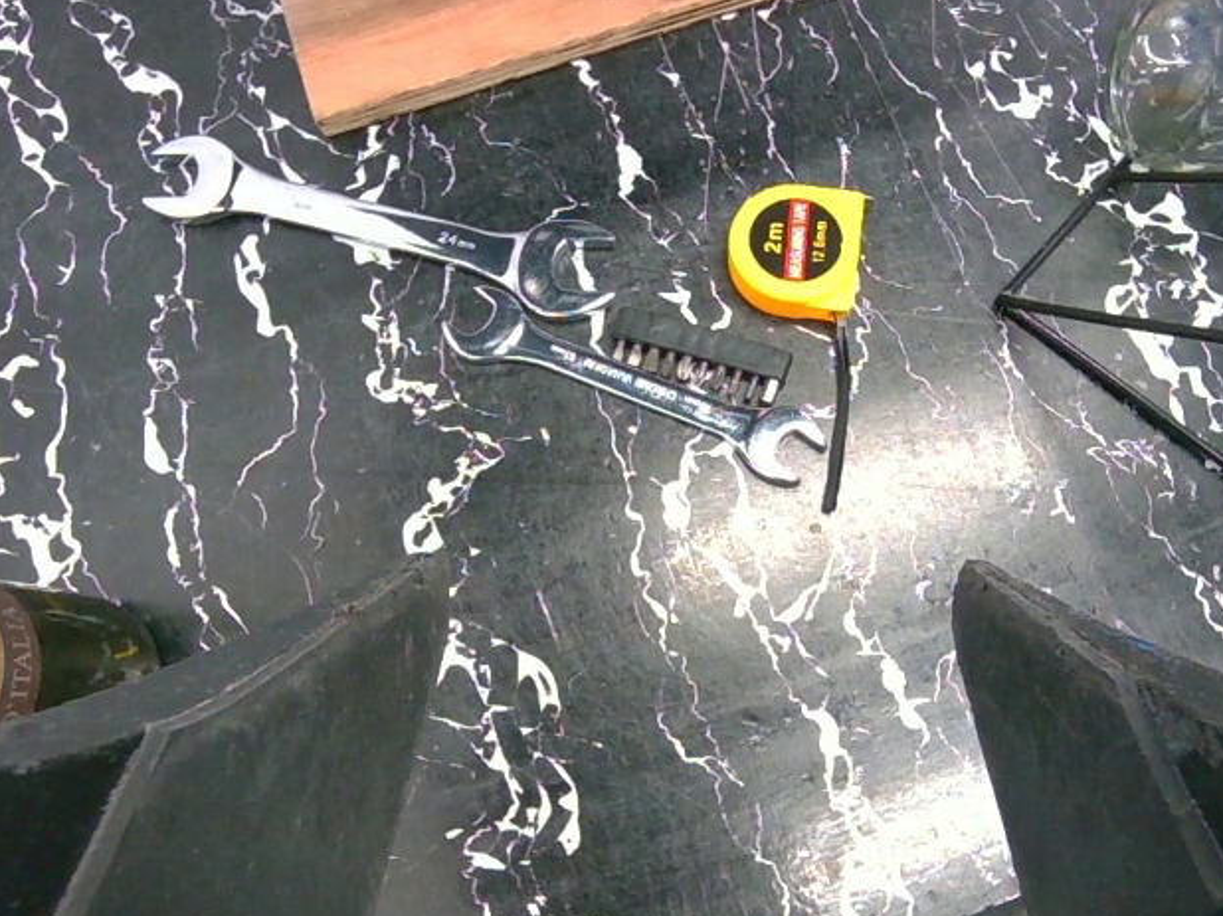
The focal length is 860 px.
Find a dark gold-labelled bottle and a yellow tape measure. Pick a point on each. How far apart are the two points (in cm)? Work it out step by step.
Dark gold-labelled bottle: at (0, 649), depth ~ 25.8 cm
Yellow tape measure: at (798, 228), depth ~ 36.5 cm
Difference in the image plane ~ 30.0 cm
Depth difference = 36.5 - 25.8 = 10.7 cm
Straight-line distance = sqrt(difference in the image plane**2 + depth difference**2) = sqrt(30.0**2 + 10.7**2) = 31.9 cm
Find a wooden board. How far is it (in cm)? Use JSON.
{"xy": [396, 50], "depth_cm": 40.1}
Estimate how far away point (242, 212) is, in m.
0.390
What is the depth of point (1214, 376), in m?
0.370
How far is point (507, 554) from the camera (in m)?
0.352
